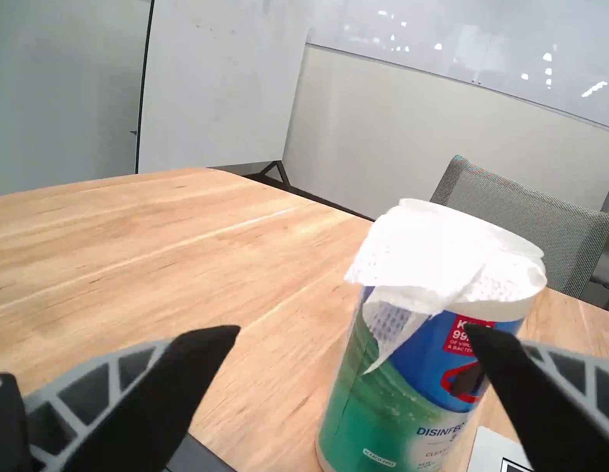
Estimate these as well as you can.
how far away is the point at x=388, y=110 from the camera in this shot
248.7 cm.
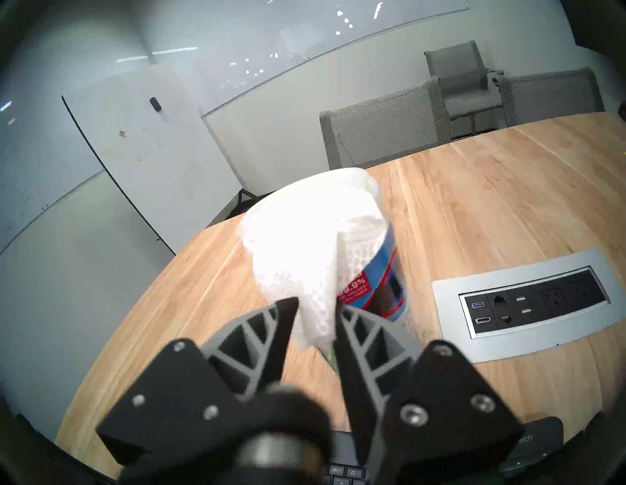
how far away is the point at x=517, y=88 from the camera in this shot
55.6 cm.
